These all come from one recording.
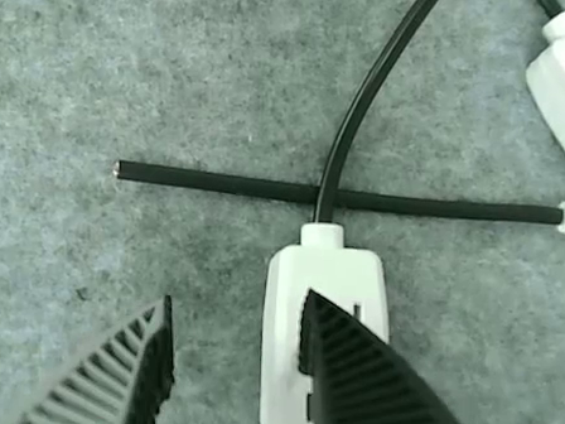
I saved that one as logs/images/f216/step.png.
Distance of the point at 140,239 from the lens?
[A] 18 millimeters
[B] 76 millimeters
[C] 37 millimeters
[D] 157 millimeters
D
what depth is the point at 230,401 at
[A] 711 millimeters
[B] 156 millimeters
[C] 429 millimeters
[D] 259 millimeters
B
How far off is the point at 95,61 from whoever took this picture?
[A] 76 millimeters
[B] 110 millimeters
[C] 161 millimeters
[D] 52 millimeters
C
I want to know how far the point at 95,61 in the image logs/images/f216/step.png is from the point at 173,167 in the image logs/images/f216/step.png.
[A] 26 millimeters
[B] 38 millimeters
B
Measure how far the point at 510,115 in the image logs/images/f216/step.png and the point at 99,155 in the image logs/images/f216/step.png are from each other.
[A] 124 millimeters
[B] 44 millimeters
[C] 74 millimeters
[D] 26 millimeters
A
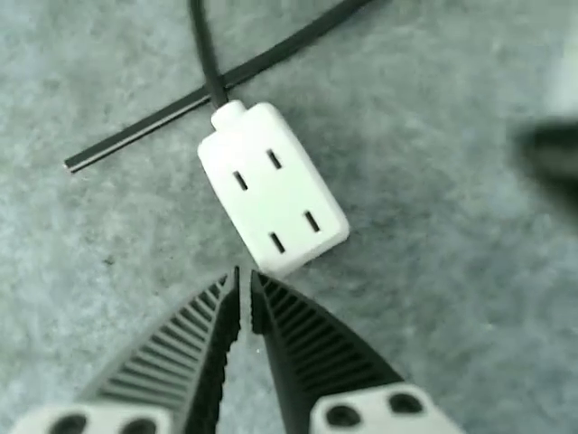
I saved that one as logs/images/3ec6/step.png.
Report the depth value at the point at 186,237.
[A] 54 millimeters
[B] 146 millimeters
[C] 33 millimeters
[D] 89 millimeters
B
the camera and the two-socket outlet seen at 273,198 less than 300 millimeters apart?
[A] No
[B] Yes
B
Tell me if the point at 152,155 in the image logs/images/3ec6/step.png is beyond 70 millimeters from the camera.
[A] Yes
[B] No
A
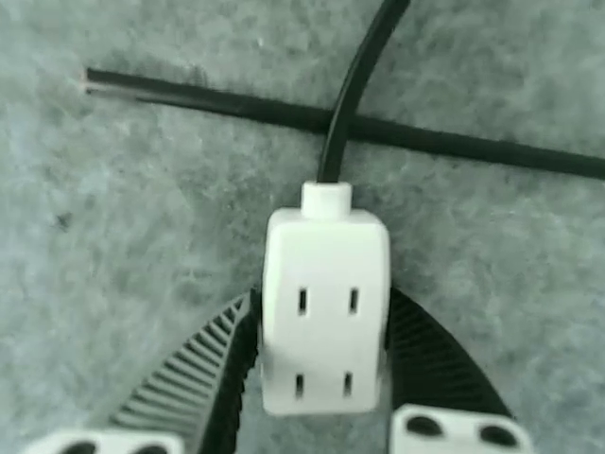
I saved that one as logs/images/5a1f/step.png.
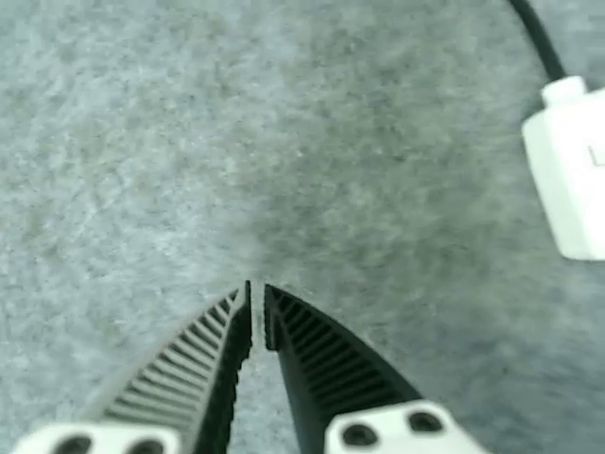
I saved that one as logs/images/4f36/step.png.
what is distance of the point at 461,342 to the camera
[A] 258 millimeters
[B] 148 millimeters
B
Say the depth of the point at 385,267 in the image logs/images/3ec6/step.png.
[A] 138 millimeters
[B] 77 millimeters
A
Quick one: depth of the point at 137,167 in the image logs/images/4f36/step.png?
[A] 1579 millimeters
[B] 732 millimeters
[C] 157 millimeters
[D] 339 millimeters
C
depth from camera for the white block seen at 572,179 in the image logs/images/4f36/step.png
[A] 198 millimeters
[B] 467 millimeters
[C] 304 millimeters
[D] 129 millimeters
D
